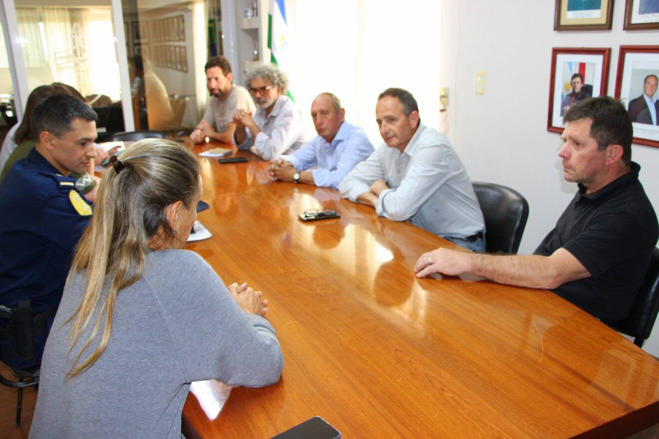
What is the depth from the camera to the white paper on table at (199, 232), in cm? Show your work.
Edge pixels: (189, 235), (212, 235)
Real size parallel to the image plane ≈ 9.8 cm
Size in pixels = 212 − 189 = 23 px
Focal length ≈ 550 px
Depth = focal length × real size ÷ size in pixels = 550 × 9.8 ÷ 23 = 234.3 cm
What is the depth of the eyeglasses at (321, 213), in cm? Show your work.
Edge pixels: (299, 215), (339, 215)
Real size parallel to the image plane ≈ 18.4 cm
Size in pixels = 339 − 299 = 40 px
Depth = focal length × real size ÷ size in pixels = 550 × 18.4 ÷ 40 = 253.0 cm
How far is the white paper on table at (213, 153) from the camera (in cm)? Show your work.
Edge pixels: (199, 153), (231, 153)
Real size parallel to the image plane ≈ 24.6 cm
Size in pixels = 231 − 199 = 32 px
Depth = focal length × real size ÷ size in pixels = 550 × 24.6 ÷ 32 = 422.8 cm
